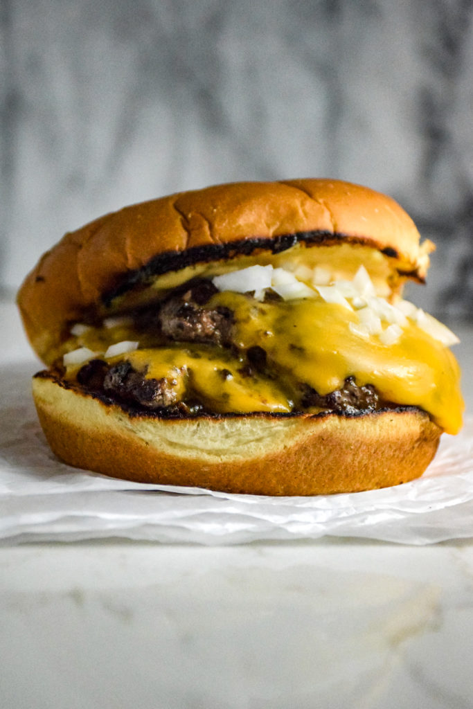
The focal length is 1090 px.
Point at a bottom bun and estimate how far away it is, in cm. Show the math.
Location: (237, 446)
Edge pixels: (45, 432), (431, 460)
Size in pixels = √((431 − 45)² + (460 − 432)²) = 387 px
Real size ≈ 9.7 cm
Depth = focal length × real size ÷ size in pixels = 1090 × 9.7 ÷ 387 = 27.3 cm
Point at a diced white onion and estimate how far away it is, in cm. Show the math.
Location: (244, 279)
Edge pixels: (213, 284), (271, 275)
Size in pixels = √((271 − 213)² + (284 − 275)²) = 59 px
Real size ≈ 1.5 cm
Depth = focal length × real size ÷ size in pixels = 1090 × 1.5 ÷ 59 = 27.7 cm
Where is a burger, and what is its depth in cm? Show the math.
Location: (244, 343)
Edge pixels: (25, 328), (450, 353)
Size in pixels = √((450 − 25)² + (353 − 328)²) = 426 px
Real size ≈ 11.0 cm
Depth = focal length × real size ÷ size in pixels = 1090 × 11.0 ÷ 426 = 28.1 cm
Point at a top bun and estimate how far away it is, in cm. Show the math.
Location: (208, 241)
Edge pixels: (23, 284), (395, 202)
Size in pixels = √((395 − 23)² + (284 − 202)²) = 381 px
Real size ≈ 10.0 cm
Depth = focal length × real size ÷ size in pixels = 1090 × 10.0 ÷ 381 = 28.6 cm
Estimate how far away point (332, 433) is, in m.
0.269
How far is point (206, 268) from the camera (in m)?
0.284
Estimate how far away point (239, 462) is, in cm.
27.0
